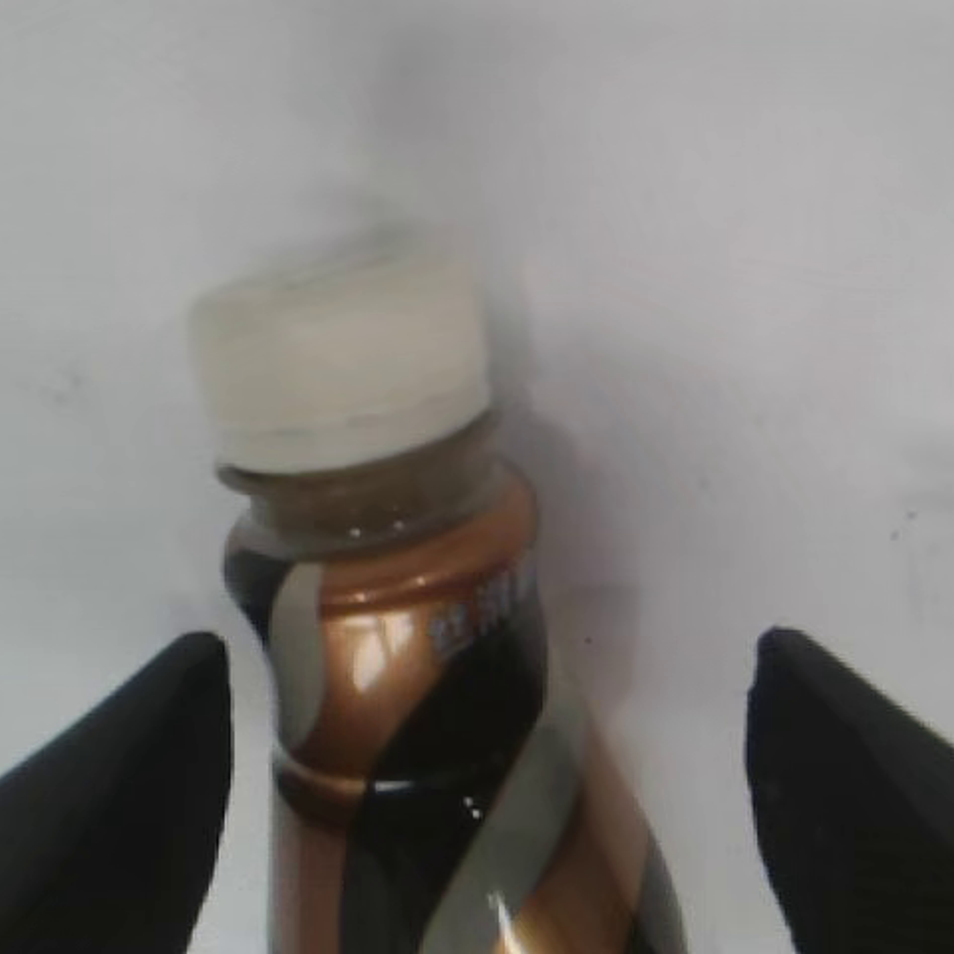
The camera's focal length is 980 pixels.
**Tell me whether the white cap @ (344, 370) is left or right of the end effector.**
left

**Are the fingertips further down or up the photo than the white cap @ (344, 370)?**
down

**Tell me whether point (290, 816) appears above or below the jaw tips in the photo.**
below

